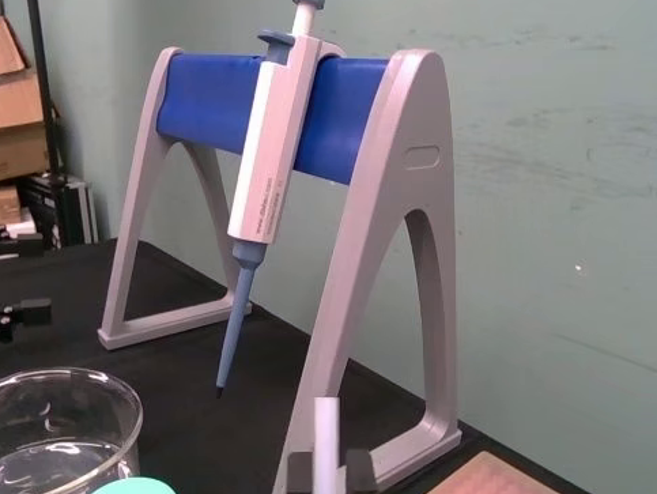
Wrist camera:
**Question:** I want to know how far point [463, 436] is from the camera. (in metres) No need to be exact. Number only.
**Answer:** 0.41

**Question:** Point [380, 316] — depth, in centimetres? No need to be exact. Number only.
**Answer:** 86

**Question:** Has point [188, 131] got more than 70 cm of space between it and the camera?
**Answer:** no

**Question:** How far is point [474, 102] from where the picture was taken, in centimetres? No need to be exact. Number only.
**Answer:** 69

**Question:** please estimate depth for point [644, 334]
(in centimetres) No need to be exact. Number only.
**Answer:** 59

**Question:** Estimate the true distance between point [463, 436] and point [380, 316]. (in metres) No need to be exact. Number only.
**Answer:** 0.45

